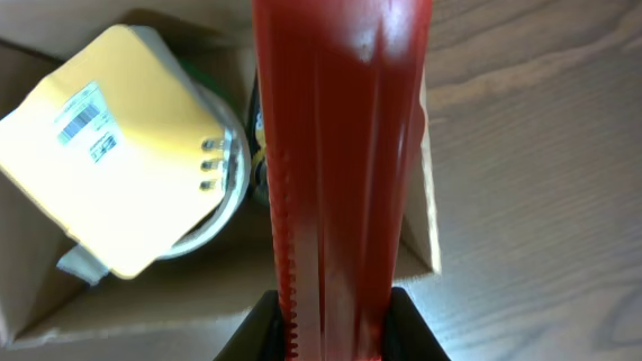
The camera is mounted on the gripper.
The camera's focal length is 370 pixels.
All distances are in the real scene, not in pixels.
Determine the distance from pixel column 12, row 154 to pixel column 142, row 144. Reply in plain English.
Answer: The Euclidean distance from pixel column 12, row 154 to pixel column 142, row 144 measures 4.8 centimetres.
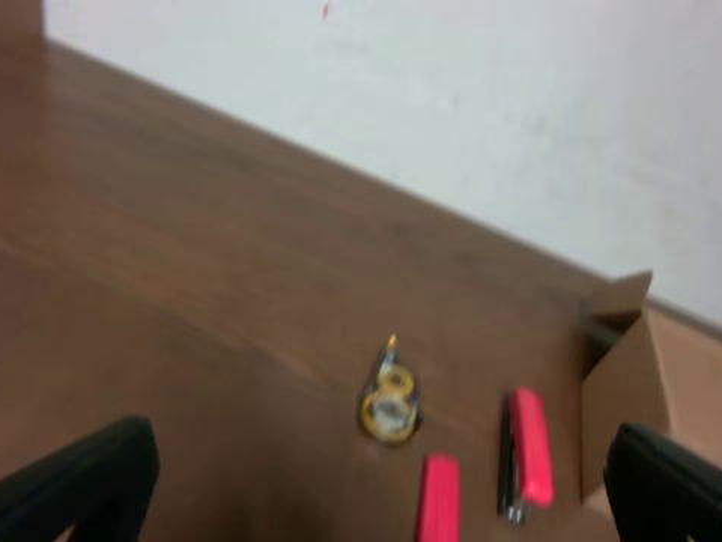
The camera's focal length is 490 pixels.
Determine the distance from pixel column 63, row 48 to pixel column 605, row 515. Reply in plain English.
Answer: The Euclidean distance from pixel column 63, row 48 to pixel column 605, row 515 measures 79.7 centimetres.
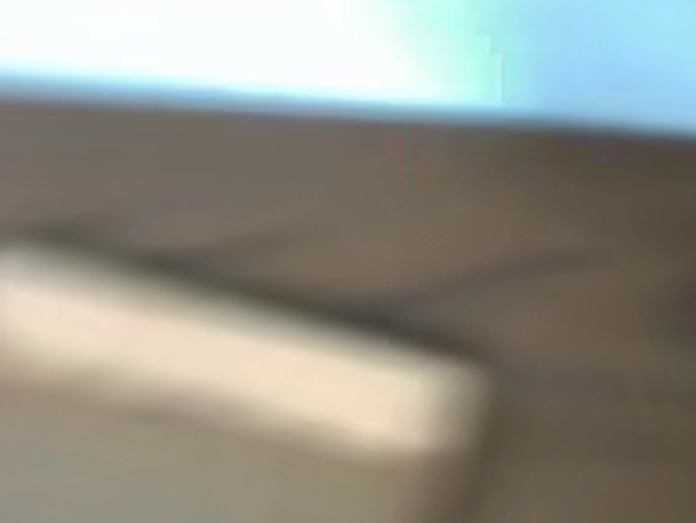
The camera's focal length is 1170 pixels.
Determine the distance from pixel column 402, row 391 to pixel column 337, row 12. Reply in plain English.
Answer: The Euclidean distance from pixel column 402, row 391 to pixel column 337, row 12 measures 15.5 centimetres.
